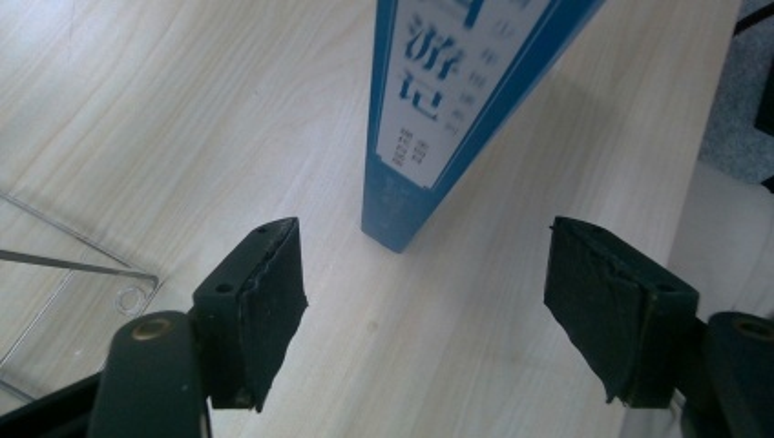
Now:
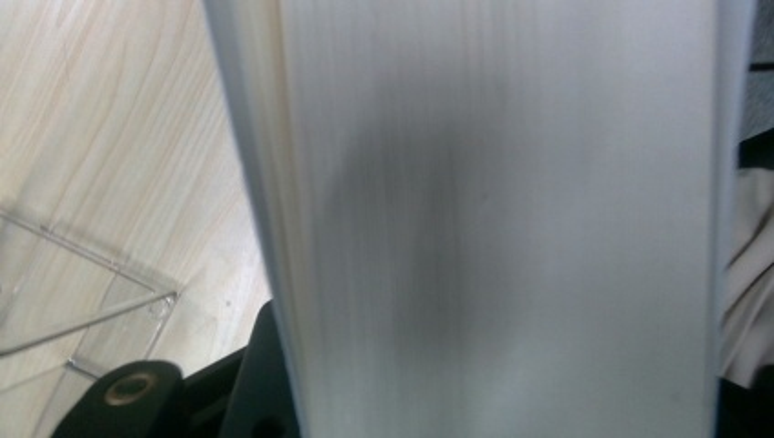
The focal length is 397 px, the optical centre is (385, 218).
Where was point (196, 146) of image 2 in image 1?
[205, 114]
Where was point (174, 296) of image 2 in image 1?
[156, 282]
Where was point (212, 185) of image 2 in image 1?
[219, 155]
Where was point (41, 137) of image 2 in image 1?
[22, 95]
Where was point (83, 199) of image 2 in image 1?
[59, 165]
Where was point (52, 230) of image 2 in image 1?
[14, 197]
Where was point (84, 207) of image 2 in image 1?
[59, 173]
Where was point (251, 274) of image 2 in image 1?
hidden
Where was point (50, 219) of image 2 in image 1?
[13, 186]
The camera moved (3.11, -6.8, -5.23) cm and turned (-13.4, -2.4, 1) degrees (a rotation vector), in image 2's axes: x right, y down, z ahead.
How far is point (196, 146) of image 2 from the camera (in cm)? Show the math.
Match in image 1: (205, 114)
Lens distortion: small
Corrected for the turn = (205, 114) rotated by (13.4, 2.4, -1) degrees = (206, 13)
Disparity in y = 13 − 146 = -133 px
Pixels from centre = 13 − 218 = -205 px
Depth = (focal length × move down − pixels from centre × move ahead) / disparity = (397 × (-6.8) − (-205) × (-5.23)) / (-133) = (-2699.6 − 1072.15) / (-133) = -3771.75 / (-133) = 28.4 cm
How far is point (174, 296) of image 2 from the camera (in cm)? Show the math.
Match in image 1: (156, 282)
Lens distortion: small
Corrected for the turn = (156, 282) rotated by (13.4, 2.4, -1) degrees = (180, 192)
Disparity in y = 192 − 296 = -104 px
Pixels from centre = 192 − 218 = -26 px
Depth = (focal length × move down − pixels from centre × move ahead) / disparity = (397 × (-6.8) − (-26) × (-5.23)) / (-104) = (-2699.6 − 135.98) / (-104) = -2835.58 / (-104) = 27.3 cm
